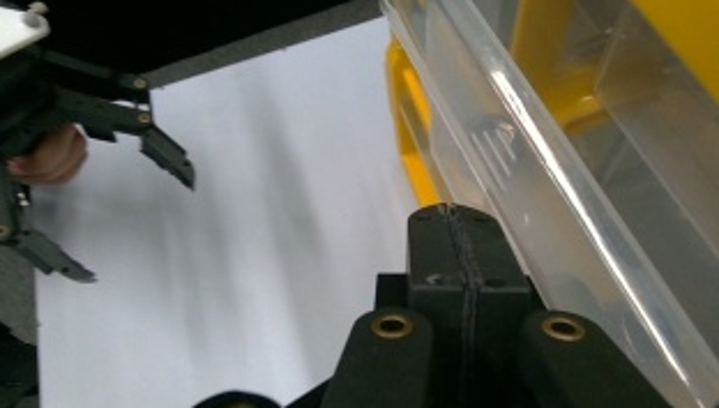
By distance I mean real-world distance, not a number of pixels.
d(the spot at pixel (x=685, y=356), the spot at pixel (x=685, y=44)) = 5.1 cm
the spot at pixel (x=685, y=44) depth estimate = 8.0 cm
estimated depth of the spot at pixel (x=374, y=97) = 47.5 cm
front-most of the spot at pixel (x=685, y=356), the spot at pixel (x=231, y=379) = the spot at pixel (x=685, y=356)
